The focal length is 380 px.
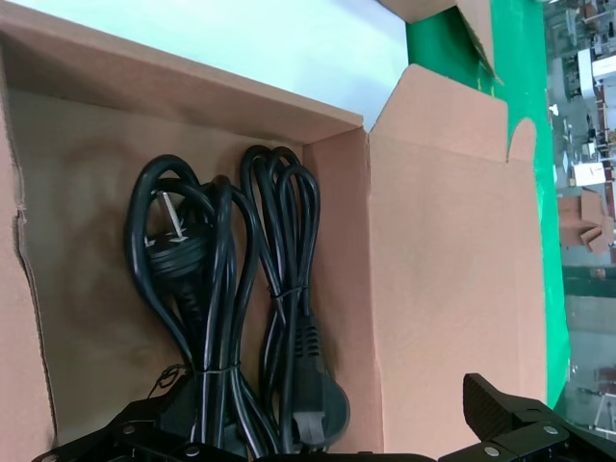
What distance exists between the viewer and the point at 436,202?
0.257 m

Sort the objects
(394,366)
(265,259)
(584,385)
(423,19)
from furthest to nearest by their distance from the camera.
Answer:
(584,385) → (423,19) → (394,366) → (265,259)

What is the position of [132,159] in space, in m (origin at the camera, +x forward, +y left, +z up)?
(0.174, 0.082, 0.034)

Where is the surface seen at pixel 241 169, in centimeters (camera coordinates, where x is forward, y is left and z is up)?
(20.7, 3.8, 3.4)

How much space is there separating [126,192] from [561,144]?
4.936m

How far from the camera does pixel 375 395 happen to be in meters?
0.213

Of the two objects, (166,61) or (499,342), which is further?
(499,342)

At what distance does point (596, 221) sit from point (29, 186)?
12.839 ft

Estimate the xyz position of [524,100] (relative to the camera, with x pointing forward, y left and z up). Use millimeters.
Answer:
(650, -373, 230)

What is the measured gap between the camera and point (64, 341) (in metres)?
0.151

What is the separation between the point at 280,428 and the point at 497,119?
281mm

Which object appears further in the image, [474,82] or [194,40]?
[474,82]

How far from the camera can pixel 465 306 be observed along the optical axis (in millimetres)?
277

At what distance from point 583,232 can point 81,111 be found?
13.133ft

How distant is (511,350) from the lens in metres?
0.322

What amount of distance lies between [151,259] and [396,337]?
0.481 ft

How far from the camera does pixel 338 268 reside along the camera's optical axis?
0.751 feet

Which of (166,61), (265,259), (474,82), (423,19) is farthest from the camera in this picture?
(474,82)

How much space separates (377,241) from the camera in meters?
0.218

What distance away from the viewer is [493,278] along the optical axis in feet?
1.004

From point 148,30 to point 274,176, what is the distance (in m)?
0.096

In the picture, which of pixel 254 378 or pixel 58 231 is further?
pixel 254 378

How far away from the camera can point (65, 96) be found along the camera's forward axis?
6.04 inches
